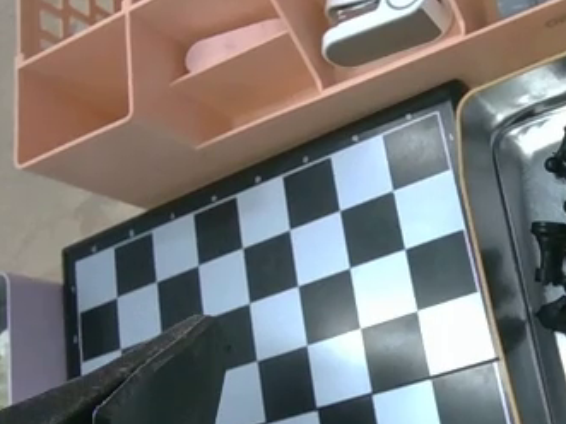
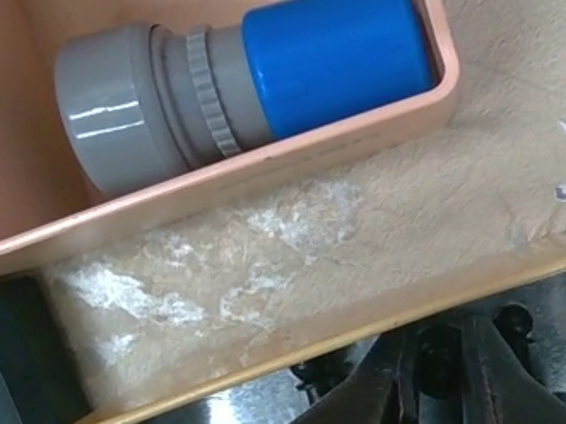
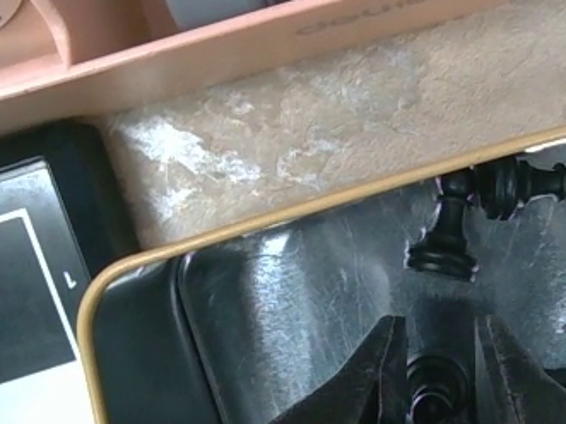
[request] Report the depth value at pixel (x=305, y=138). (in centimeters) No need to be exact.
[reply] ~17 centimeters
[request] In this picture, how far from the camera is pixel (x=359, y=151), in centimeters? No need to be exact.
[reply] ~17 centimeters
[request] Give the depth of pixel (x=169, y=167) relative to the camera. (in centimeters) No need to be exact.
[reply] ~17 centimeters
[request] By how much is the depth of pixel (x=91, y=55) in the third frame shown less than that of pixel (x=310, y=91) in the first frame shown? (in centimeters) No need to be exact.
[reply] 28 centimeters
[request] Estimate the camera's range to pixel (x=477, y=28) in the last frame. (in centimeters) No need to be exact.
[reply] ~16 centimeters
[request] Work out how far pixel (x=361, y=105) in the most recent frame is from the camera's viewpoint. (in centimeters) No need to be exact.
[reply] ~17 centimeters
